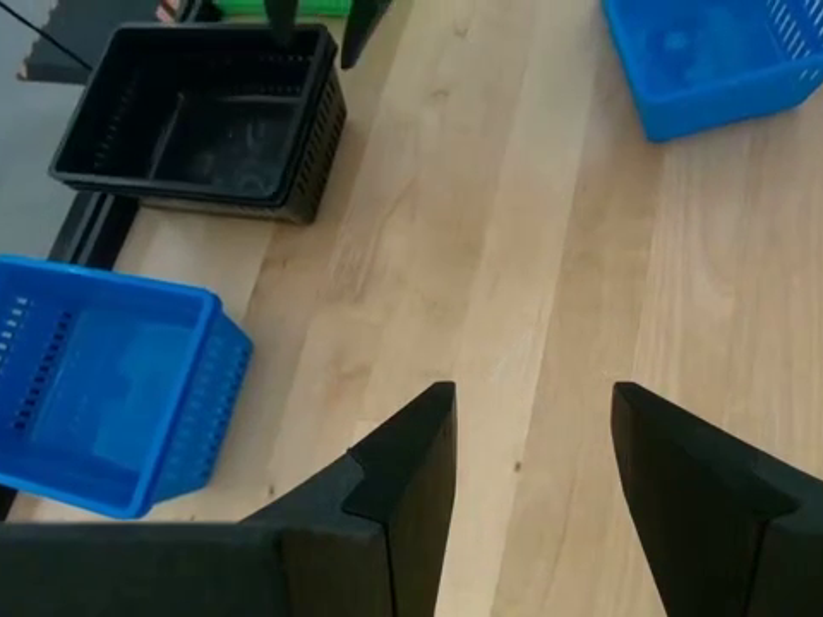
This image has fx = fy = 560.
(1) Which direction, left or right, would you tug the black basket at (210, 119) to get it nearer the middle of the image? Return JSON.
Solution: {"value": "right"}
(2) If I flick the black basket at (210, 119) sideways toward whichever left-or-right border of the image is farthest, does it go right or left? Return JSON.
Solution: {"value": "right"}
